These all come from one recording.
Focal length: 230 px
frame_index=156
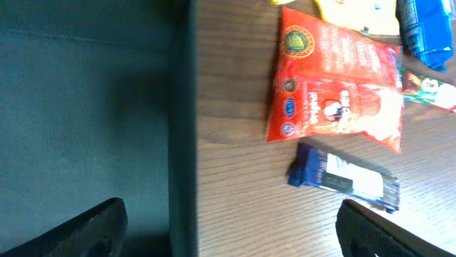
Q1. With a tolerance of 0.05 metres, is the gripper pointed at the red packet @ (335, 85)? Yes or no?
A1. No.

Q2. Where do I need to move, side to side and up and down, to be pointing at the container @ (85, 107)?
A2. Move 0.090 metres left and 0.021 metres up to align with the container @ (85, 107).

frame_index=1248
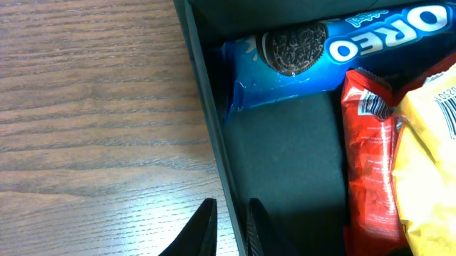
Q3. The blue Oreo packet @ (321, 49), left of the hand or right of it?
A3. Right for the blue Oreo packet @ (321, 49).

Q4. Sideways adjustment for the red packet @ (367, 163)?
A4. My estimate is 0.081 metres right.

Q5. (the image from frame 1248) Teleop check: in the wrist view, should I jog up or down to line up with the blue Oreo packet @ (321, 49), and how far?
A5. 0.055 metres up relative to the gripper axis.

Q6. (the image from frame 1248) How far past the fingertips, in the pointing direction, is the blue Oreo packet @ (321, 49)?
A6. Estimated 0.065 metres.

